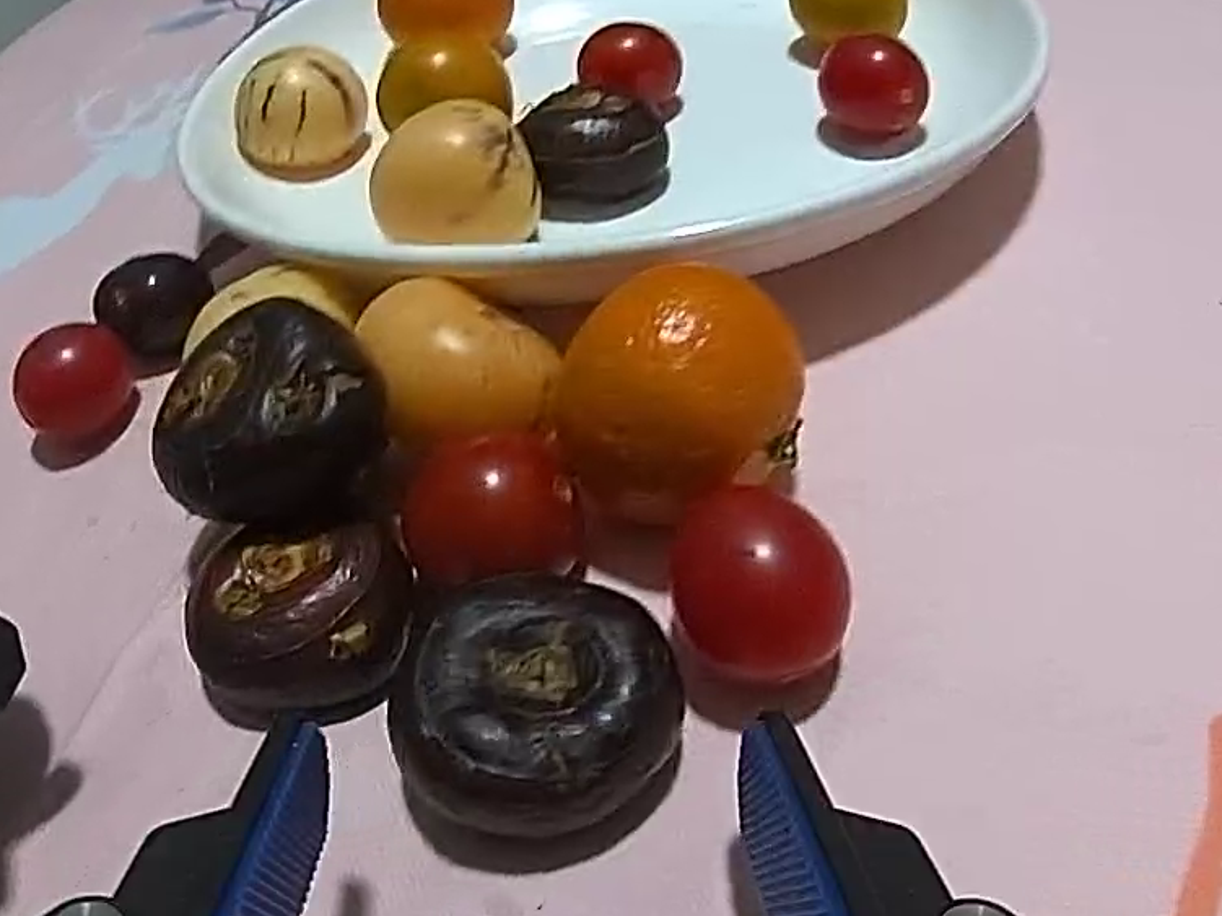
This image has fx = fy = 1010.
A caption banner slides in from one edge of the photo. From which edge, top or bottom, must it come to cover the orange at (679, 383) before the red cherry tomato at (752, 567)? top
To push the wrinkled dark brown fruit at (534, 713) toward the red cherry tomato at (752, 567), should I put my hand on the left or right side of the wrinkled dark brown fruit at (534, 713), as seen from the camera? left
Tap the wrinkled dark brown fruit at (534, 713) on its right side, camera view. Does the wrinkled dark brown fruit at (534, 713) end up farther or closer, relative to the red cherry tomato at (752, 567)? farther
